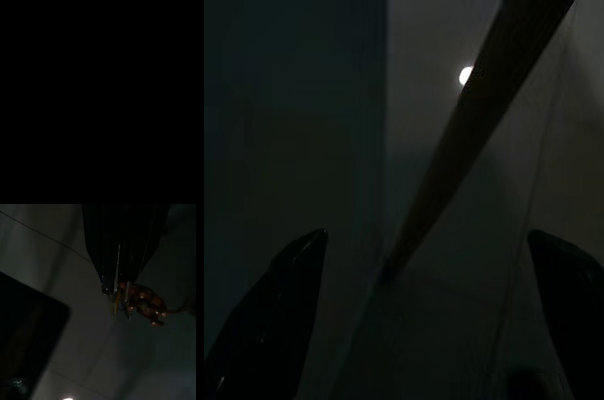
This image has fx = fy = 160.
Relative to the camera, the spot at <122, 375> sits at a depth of 81.1cm.
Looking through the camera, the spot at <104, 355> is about 79.4cm away.
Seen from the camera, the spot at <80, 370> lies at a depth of 82.3cm.
